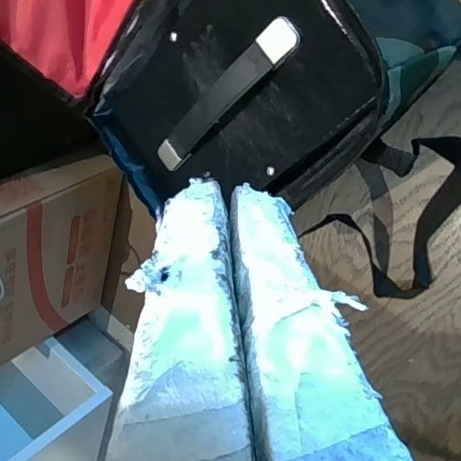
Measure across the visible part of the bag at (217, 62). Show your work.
Physical size ≈ 41.0 cm
Edge pixels: (13, 62), (450, 62)
Size in the image = 450 - 13 = 437 px
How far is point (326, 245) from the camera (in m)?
0.68
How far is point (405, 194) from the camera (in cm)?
58.6
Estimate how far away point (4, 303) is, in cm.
80.1
